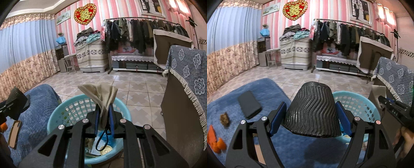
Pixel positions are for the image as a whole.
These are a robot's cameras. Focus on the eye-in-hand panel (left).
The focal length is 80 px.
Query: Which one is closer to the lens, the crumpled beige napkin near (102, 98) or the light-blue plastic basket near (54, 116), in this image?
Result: crumpled beige napkin
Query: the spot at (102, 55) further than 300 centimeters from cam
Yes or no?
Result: no
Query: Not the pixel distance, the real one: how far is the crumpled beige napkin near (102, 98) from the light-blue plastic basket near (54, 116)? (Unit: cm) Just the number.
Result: 20.9
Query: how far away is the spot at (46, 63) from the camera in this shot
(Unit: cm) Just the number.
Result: 221.9
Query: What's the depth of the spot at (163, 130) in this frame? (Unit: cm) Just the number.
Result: 49.5
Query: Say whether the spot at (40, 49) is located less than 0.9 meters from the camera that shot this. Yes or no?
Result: no
